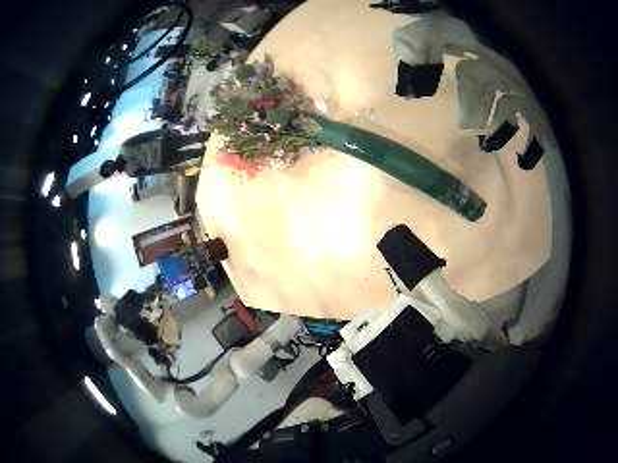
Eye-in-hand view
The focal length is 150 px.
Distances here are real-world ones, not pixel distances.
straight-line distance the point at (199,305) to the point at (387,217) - 333.6 cm
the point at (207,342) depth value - 175.0 cm
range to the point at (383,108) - 15.1 cm
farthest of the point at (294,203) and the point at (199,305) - the point at (199,305)
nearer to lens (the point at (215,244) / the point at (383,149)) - the point at (383,149)
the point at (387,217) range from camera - 20.1 cm
